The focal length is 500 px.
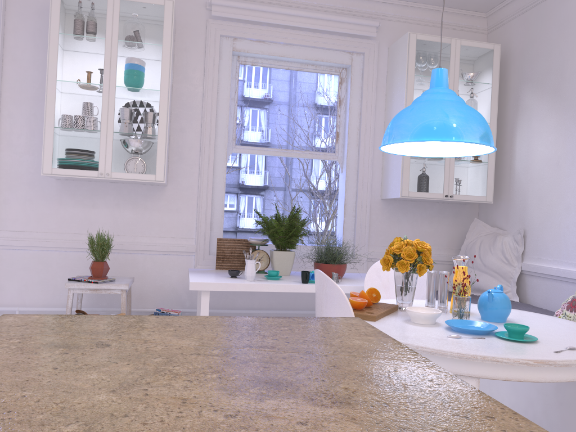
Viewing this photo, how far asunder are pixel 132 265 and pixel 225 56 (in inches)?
72.1

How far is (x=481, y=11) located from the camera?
4.39 m

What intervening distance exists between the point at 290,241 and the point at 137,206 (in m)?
1.28

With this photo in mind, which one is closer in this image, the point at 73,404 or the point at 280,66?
the point at 73,404

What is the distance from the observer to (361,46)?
14.0 feet

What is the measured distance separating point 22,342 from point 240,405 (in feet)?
1.22

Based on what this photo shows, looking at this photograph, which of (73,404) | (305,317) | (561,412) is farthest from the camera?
(561,412)

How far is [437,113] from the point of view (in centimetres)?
229

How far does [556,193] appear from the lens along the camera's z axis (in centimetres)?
357

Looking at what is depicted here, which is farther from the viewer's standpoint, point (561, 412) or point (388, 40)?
point (388, 40)

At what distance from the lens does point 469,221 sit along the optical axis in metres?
4.48

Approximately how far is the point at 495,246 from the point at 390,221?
34.2 inches

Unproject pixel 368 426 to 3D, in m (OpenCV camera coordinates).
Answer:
(0.08, 0.20, 0.47)

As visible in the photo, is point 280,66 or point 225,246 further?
point 280,66

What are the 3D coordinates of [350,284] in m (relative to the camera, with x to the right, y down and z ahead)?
(0.40, 0.45, 3.23)

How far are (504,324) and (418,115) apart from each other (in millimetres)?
1006

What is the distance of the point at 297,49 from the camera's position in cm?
418

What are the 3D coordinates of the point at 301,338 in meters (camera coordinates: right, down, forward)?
(0.02, 0.20, 0.80)

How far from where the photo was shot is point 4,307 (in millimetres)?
3646

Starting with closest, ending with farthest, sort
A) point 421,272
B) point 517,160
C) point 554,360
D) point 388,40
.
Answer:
point 554,360, point 421,272, point 517,160, point 388,40

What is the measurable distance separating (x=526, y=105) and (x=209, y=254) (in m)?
2.79

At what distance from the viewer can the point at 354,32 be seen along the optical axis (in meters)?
4.15

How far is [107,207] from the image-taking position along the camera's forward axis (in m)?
3.85
